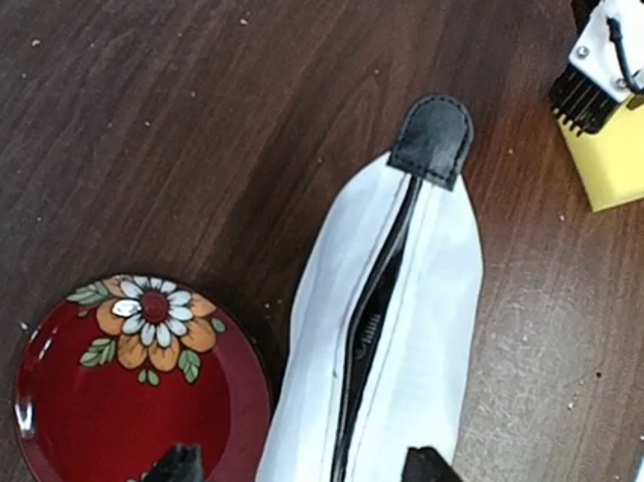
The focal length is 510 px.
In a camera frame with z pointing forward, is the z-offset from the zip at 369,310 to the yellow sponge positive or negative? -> positive
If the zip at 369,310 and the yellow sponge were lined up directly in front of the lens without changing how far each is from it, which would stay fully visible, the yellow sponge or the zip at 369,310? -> the zip
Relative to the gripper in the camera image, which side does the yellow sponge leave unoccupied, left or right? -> left
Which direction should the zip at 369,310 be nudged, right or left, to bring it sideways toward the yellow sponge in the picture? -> right
